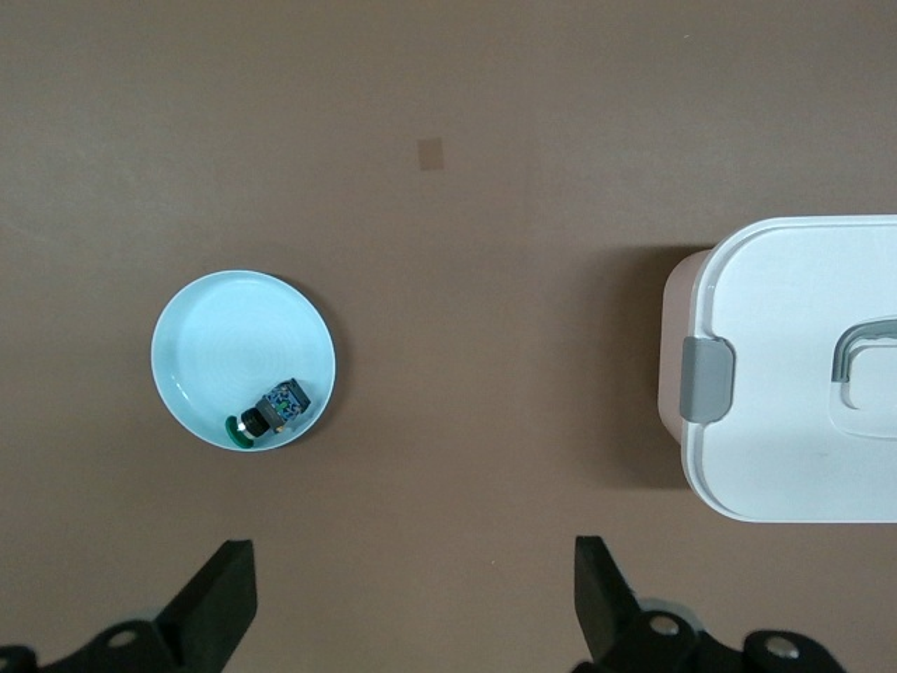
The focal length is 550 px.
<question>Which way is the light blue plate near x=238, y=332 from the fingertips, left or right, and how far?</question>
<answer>8.3 inches left.</answer>
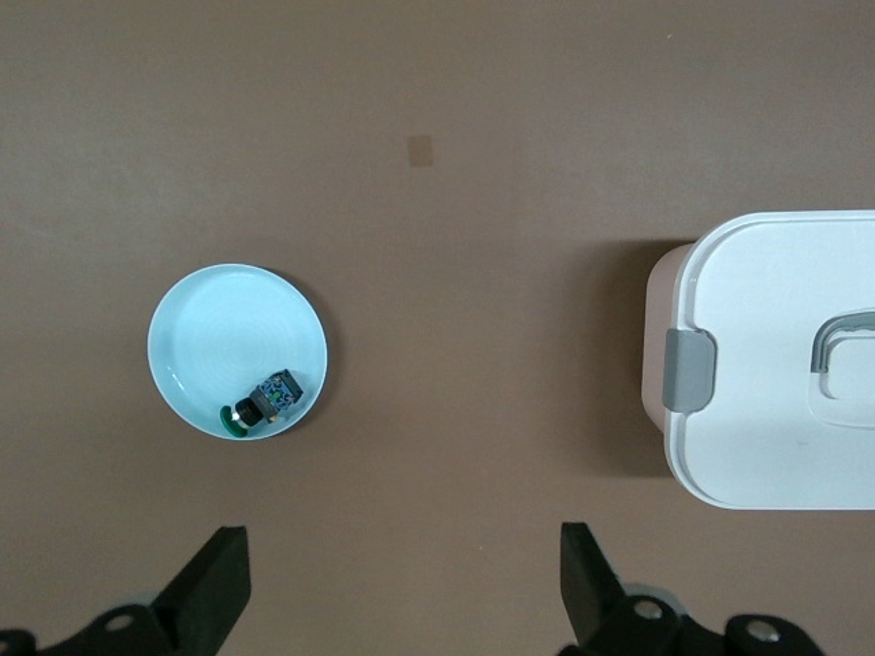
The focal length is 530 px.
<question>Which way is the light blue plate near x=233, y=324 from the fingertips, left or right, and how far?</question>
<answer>8.3 inches left.</answer>
